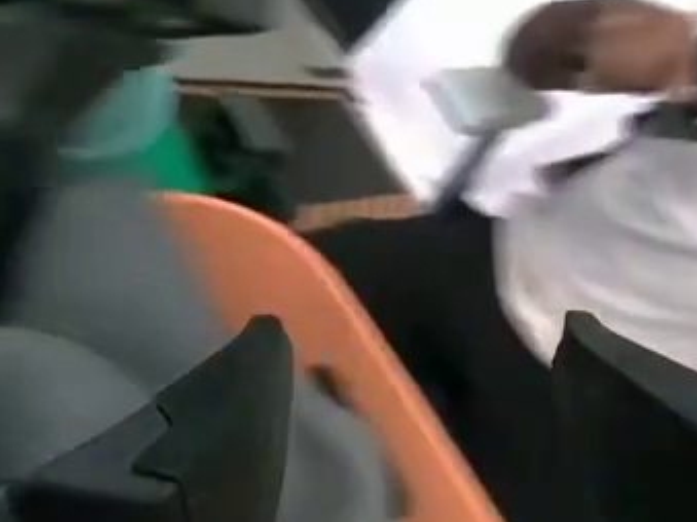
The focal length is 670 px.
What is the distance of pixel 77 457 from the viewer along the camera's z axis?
0.064m

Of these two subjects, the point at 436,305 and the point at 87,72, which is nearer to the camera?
the point at 87,72

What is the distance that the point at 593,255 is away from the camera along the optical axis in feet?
2.623

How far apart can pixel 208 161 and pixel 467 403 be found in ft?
1.621

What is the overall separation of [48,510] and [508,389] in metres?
0.798

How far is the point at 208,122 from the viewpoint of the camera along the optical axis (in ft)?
1.381

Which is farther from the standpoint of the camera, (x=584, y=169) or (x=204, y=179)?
(x=584, y=169)

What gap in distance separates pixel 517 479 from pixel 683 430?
0.739 meters

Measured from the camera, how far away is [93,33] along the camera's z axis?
0.458 ft

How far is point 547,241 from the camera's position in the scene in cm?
83.5

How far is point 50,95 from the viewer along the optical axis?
14.6cm

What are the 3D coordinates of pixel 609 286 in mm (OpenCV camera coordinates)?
(314, 30, 795)

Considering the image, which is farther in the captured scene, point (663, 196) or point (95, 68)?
point (663, 196)

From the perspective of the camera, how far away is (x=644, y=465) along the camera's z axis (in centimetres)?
7.7

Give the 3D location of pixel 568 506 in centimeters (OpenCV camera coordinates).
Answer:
(25.0, 27.9, 76.1)

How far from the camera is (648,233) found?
755mm

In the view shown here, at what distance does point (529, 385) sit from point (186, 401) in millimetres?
780

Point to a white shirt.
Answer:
[683,249]
